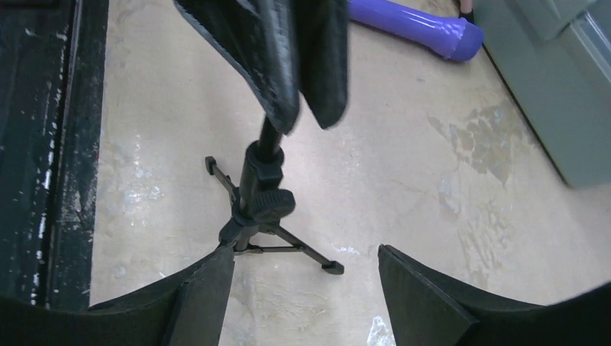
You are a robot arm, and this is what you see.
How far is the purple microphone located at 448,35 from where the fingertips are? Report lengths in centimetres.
Around 35.7 centimetres

